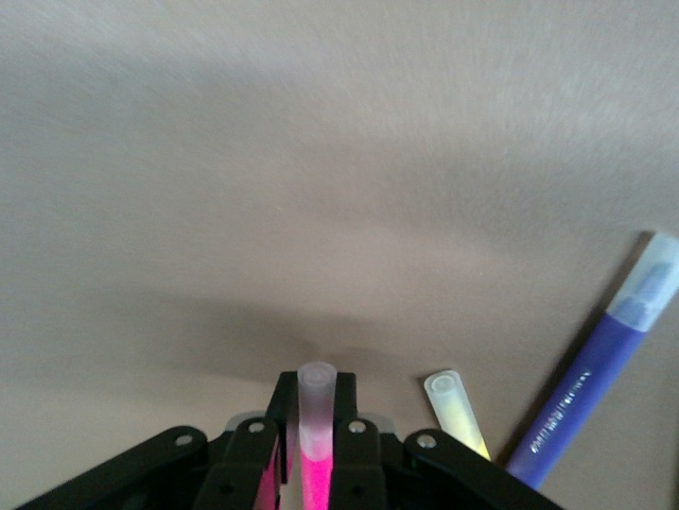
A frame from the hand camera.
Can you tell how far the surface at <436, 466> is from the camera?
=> 3.9 inches
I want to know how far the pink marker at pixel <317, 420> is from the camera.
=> 6.3 inches
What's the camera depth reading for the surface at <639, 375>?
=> 6.8 inches
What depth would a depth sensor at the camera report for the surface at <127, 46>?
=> 5.4 inches
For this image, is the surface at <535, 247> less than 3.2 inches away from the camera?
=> no
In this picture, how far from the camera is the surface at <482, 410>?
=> 7.3 inches
